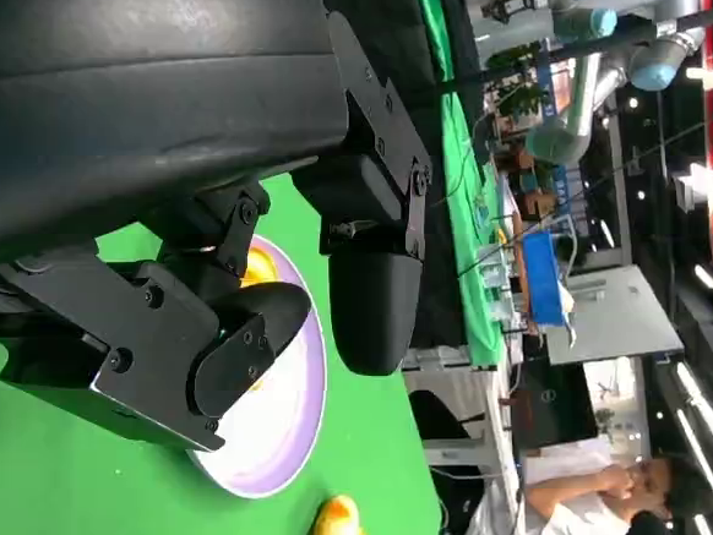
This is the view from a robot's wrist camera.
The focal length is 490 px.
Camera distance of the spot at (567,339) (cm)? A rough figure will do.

Roughly 140 cm.

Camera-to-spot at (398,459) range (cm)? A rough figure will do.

The depth is 67 cm.

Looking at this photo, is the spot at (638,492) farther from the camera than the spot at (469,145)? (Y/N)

Y

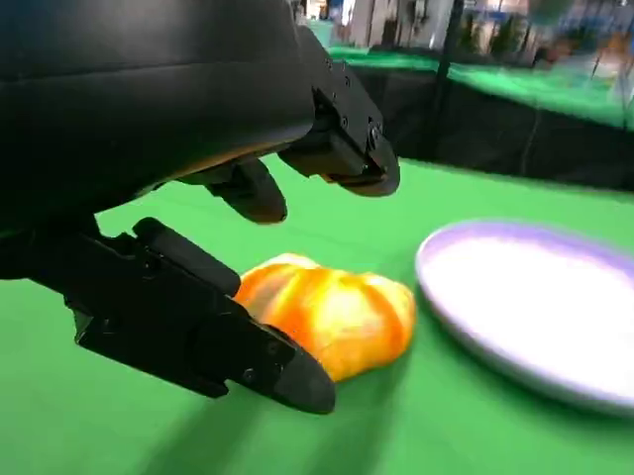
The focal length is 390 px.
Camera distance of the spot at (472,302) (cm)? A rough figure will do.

Roughly 28 cm.

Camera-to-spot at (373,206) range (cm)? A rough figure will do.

The depth is 44 cm.

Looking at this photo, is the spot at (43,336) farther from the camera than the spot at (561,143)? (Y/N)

N

